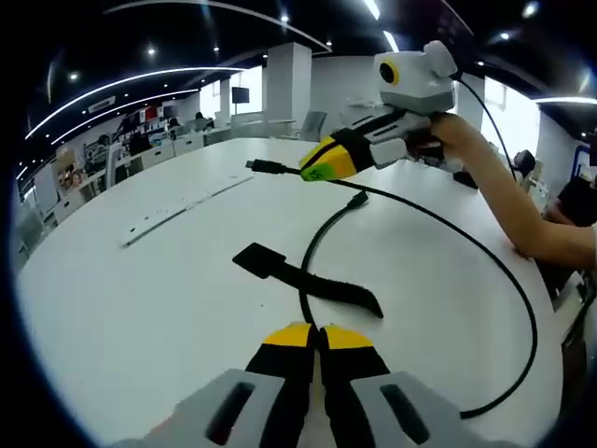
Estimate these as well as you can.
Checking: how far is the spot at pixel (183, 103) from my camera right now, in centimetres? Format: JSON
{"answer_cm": 505.8}
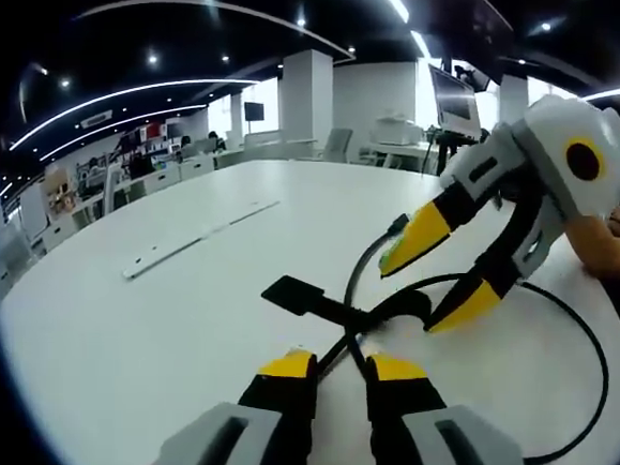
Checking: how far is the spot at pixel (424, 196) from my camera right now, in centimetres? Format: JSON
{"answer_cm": 41.1}
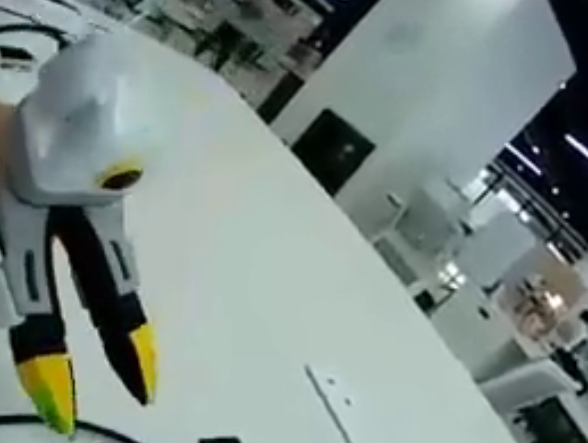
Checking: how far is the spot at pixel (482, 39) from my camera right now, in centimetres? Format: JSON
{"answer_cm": 270.8}
